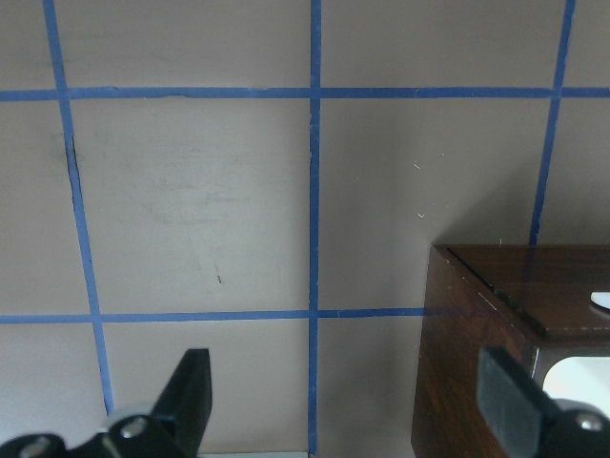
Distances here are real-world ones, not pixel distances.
The spot at [36, 95] from the spot at [403, 66], distance? Answer: 341 mm
Estimate the distance between the camera and the spot at [202, 134]. Answer: 426 mm
how far apart the spot at [479, 322] and the spot at [218, 258] Answer: 259 mm
Depth to the spot at [212, 50], please. Answer: 405 mm
From the camera, how far is the spot at [36, 95]? Answer: 408 mm
What depth would a depth sensor at the camera report for the spot at [360, 268]? Answer: 477 mm
please estimate depth for the spot at [403, 66] Answer: 419 mm
What is the depth value of the spot at [218, 258]? Answer: 464 mm
